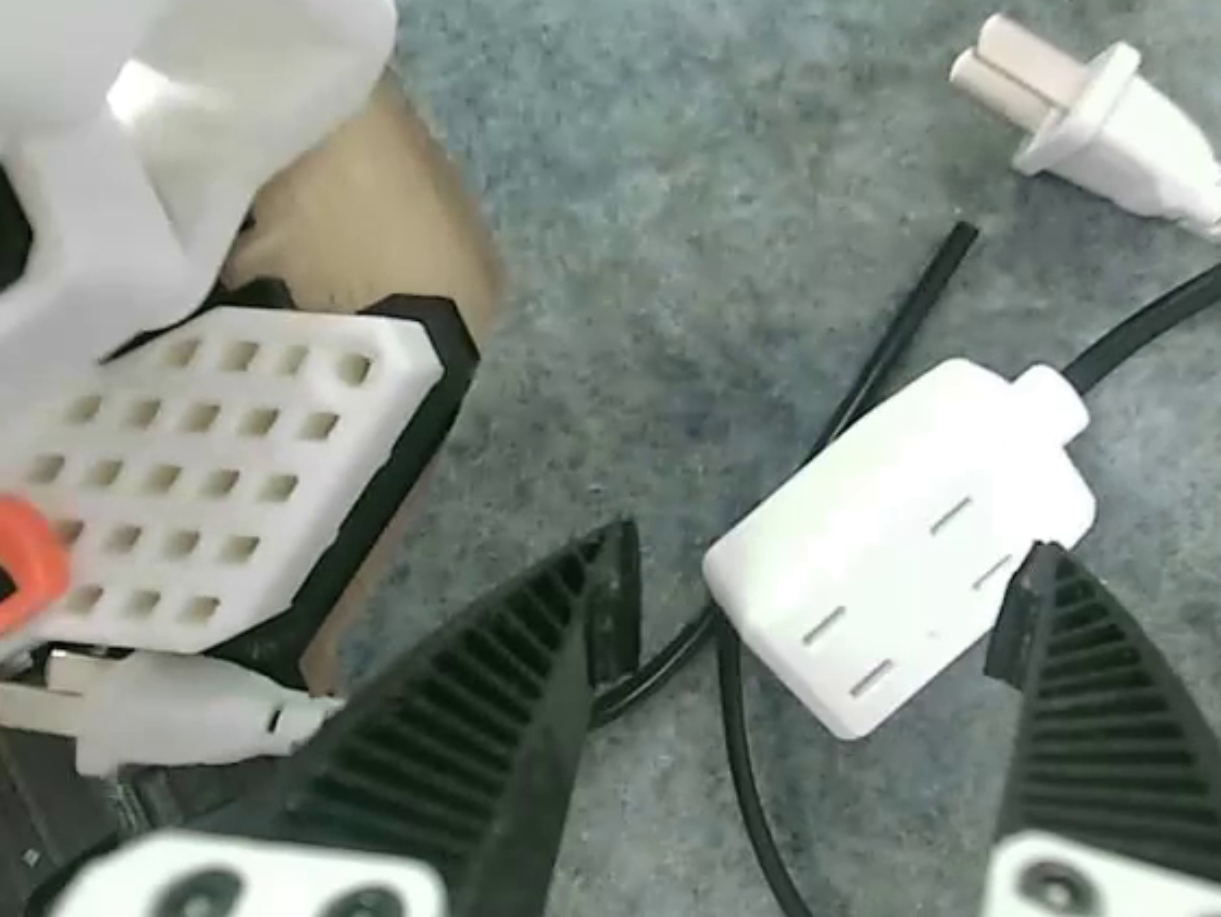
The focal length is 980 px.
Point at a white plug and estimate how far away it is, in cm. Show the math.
Position in the image: (172, 711)
Edges: (169, 655), (169, 763)
Apparent span = 763 - 655 = 108 px
Physical span ≈ 1.7 cm
Distance from the camera = focal length × physical span / apparent span = 980 × 1.7 / 108 = 15.4 cm
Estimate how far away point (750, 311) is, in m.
0.162
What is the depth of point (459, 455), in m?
0.169
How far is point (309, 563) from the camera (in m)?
0.158
